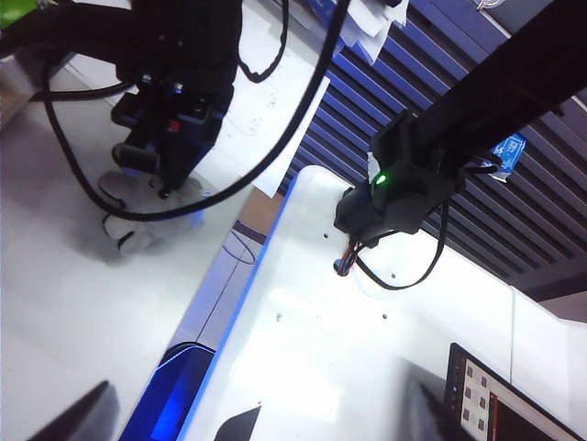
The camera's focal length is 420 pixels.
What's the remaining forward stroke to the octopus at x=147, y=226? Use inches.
The octopus at x=147, y=226 is 8 inches ahead.
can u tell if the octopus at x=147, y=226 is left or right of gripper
Pretty sure it's left.
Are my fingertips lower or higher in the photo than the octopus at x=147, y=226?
In the photo, the fingertips appear lower than the octopus at x=147, y=226.
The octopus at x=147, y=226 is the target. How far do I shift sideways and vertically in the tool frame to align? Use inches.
The gripper should go 4 inches left and 3 inches down.
